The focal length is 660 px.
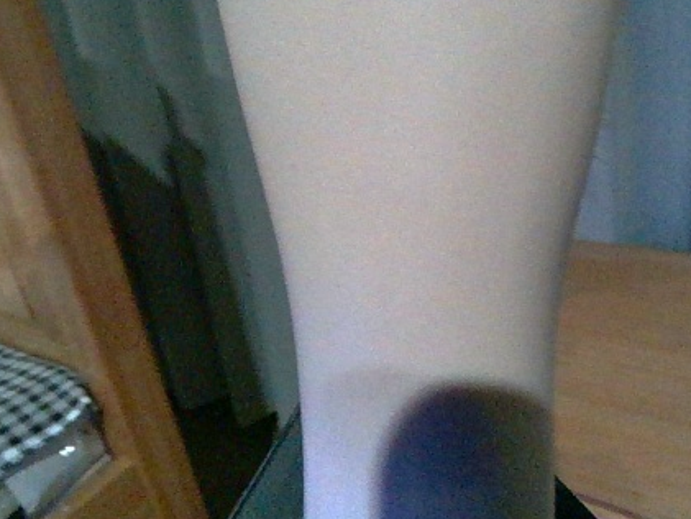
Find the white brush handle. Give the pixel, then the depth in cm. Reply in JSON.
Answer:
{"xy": [421, 174], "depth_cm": 6.4}

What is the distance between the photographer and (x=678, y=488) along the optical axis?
47.2cm

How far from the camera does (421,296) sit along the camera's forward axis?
0.214ft

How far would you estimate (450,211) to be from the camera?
0.212 feet

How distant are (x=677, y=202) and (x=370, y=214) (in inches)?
32.25

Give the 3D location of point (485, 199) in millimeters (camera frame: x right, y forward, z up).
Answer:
(14, 65, 6)

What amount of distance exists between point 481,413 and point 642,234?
859mm

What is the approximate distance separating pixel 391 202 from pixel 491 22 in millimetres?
20

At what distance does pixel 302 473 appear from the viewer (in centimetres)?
7.6

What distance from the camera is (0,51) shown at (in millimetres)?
451

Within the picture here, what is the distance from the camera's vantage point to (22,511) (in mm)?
523

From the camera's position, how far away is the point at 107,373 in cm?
55.2

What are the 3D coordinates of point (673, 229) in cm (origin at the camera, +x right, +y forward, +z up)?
(40.2, 80.5, 3.8)

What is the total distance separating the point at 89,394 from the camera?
1.901 feet
